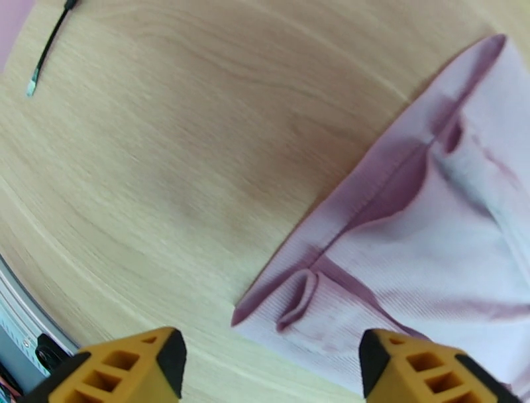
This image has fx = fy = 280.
hand-cam up/down offset from the gripper axis to the lilac cloth seen at 417,248 (centimetres; count down as positive) ... -0.7
forward gap from fingertips along the gripper's pointing direction to the lilac cloth seen at 417,248 (centimetres) ... 4.4
the lilac cloth seen at 417,248 sideways distance from gripper (centimetres; count right as positive) ... 7.3
